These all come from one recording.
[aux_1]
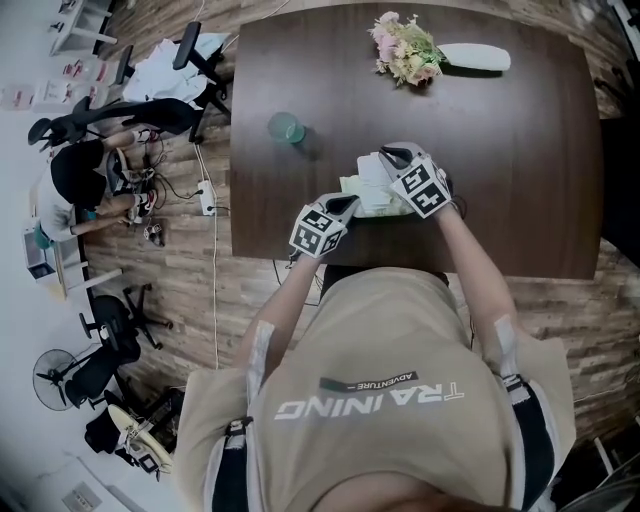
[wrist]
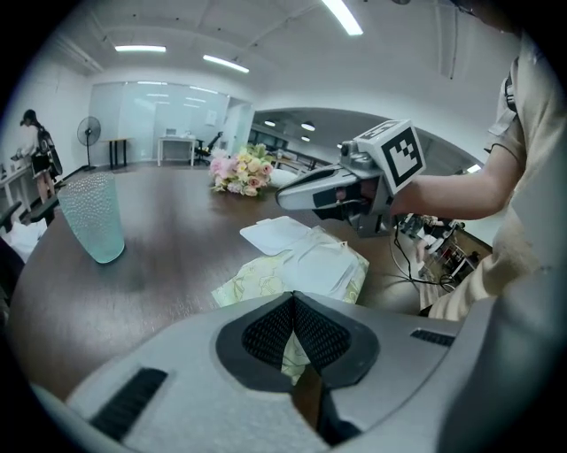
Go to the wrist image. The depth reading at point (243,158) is 35.3 centimeters.
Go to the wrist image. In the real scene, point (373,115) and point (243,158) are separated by 282.4 centimeters, point to point.
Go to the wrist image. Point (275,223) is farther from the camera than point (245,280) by 19.0 centimeters.
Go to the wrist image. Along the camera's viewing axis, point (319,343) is 6.7 centimeters out.
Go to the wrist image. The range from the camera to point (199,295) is 12.1 centimeters.
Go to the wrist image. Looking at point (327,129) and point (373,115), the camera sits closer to point (373,115).
